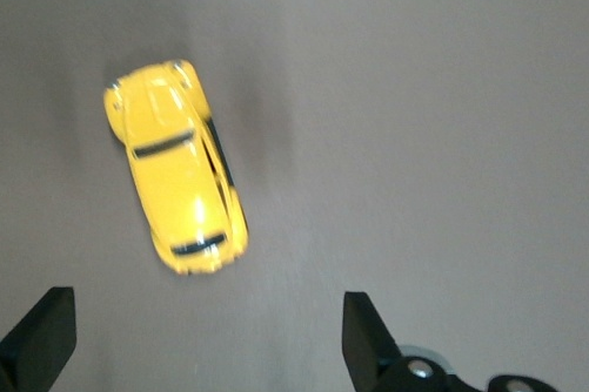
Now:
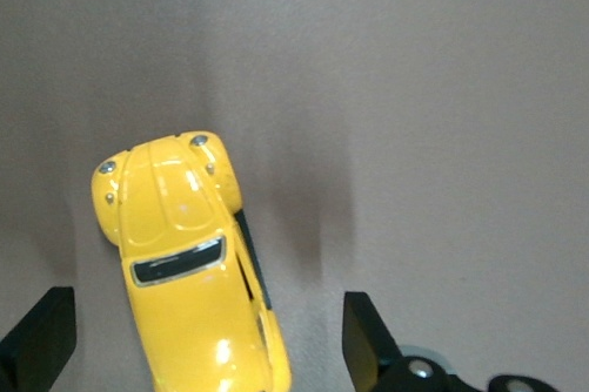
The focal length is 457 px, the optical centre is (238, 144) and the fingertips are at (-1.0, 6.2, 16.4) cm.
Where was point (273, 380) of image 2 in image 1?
[232, 229]
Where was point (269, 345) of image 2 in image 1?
[228, 203]
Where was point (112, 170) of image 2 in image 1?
[117, 88]
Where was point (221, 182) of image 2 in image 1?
[193, 95]
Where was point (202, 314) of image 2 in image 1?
[179, 177]
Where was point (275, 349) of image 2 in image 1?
[233, 208]
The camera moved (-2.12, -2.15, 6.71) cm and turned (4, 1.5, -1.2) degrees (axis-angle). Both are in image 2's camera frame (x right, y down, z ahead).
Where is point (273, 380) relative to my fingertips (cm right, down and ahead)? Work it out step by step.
In image 1: (232, 229)
Lens distortion: small
Corrected for the turn = (232, 229) rotated by (-4, -1.5, 1.2) degrees = (218, 262)
Parallax in y = 262 - 380 = -118 px
Pixels from centre = 262 - 144 = 118 px
Depth = (focal length * move down - pixels from centre * move ahead) / parallax = (457 * (-2.15) - 118 * 6.71) / (-118) = (-982.55 - 791.78) / (-118) = -1774.33 / (-118) = 15.0 cm
Right of the camera = (x - centre x) * depth / focal length = (273 - 238) * 15.0 / 457 = 1.1 cm
Down from the camera = (y - centre y) * depth / focal length = (380 - 144) * 15.0 / 457 = 7.7 cm
From the fingertips = (right, down, depth) - fingertips = (1.1, 7.7, 15.0) - (-1.0, 6.2, 16.4) = (2.1, 1.5, -1.4) cm
Would closing now pinch that exact spot? maybe
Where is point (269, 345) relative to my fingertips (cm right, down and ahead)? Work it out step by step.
In image 1: (228, 203)
Lens distortion: small
Corrected for the turn = (228, 203) rotated by (-4, -1.5, 1.2) degrees = (214, 236)
Parallax in y = 236 - 345 = -109 px
Pixels from centre = 236 - 144 = 92 px
Depth = (focal length * move down - pixels from centre * move ahead) / parallax = (457 * (-2.15) - 92 * 6.71) / (-109) = (-982.55 - 617.32) / (-109) = -1599.87 / (-109) = 14.7 cm
Right of the camera = (x - centre x) * depth / focal length = (269 - 238) * 14.7 / 457 = 1.0 cm
Down from the camera = (y - centre y) * depth / focal length = (345 - 144) * 14.7 / 457 = 6.5 cm
From the fingertips = (right, down, depth) - fingertips = (1.0, 6.5, 14.7) - (-1.0, 6.2, 16.4) = (2.0, 0.3, -1.7) cm
Would closing now pinch that exact spot? maybe
